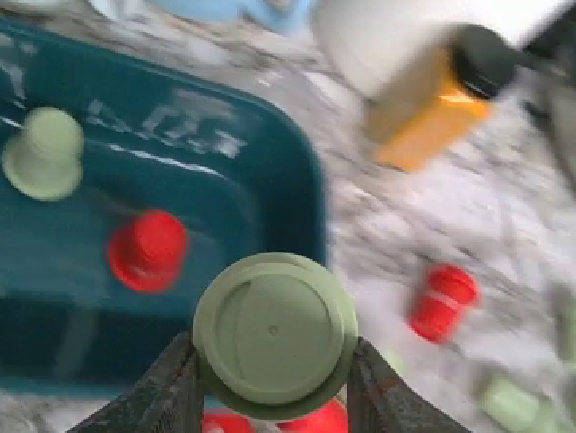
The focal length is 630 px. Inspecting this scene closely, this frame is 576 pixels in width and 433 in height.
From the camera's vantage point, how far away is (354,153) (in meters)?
0.439

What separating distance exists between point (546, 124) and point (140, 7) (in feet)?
1.160

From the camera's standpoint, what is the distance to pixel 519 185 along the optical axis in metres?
0.506

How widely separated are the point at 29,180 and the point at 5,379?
0.117 meters

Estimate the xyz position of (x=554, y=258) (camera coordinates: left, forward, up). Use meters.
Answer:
(-0.211, 0.491, -0.034)

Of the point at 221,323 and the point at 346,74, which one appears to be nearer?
the point at 221,323

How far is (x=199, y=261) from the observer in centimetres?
34.9

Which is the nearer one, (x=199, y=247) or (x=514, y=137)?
(x=199, y=247)

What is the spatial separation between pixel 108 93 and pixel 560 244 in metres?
0.369

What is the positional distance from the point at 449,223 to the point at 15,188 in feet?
0.954

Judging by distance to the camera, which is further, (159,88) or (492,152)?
(492,152)

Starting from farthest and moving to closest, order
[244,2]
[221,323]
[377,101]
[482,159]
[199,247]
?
[482,159], [377,101], [244,2], [199,247], [221,323]

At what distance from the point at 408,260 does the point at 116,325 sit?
203mm

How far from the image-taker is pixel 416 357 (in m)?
0.395

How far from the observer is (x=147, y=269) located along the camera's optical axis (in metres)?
0.308

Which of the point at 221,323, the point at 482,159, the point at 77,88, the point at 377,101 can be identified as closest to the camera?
the point at 221,323

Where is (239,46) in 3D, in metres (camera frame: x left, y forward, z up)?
(0.032, 0.429, 0.112)

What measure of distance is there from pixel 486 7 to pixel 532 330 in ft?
0.746

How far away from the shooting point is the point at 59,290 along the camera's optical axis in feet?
1.017

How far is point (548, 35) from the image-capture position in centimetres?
55.3

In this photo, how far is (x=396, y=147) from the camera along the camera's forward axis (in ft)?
1.380

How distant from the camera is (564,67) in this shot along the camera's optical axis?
0.528 metres

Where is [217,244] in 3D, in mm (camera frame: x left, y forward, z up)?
(41, 358, -16)
